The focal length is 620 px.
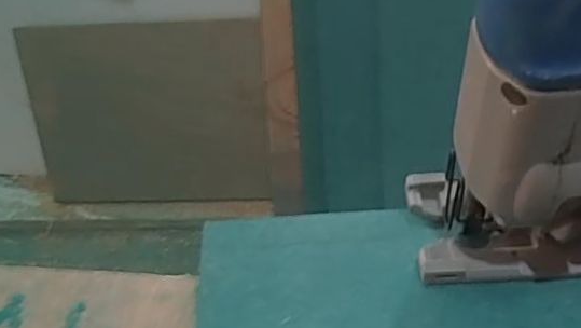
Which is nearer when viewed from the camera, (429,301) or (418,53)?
(429,301)

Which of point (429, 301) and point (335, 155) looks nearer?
point (429, 301)

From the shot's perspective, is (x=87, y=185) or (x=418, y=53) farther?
(x=87, y=185)

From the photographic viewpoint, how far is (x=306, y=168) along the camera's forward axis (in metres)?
1.196

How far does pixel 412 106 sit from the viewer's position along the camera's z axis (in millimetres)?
1140

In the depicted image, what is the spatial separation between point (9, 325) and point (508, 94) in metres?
0.281

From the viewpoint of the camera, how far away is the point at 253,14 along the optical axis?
115.3 cm

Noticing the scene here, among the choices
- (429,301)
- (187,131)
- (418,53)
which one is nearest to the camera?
(429,301)

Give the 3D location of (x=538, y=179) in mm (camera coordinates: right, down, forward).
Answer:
(105, 7, 261)

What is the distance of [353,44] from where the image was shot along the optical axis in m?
1.118

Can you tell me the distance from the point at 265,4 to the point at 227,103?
219 millimetres

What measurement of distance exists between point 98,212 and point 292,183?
0.429m

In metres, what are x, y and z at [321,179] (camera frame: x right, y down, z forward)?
(0.061, 0.030, 1.195)

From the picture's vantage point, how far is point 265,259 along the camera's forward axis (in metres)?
0.346

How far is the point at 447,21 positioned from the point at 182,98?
52.6 cm

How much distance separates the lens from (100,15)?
116.7 centimetres

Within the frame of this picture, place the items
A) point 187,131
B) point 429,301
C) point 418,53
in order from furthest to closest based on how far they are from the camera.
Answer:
point 187,131 > point 418,53 > point 429,301

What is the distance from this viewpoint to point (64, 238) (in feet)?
4.305

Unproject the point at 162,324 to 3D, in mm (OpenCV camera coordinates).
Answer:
(-69, 86, 330)

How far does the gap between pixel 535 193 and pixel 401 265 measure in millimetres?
94

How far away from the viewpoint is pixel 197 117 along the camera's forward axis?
4.073 ft

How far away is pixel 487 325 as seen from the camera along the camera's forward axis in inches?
12.30

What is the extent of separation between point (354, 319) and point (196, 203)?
3.363 ft
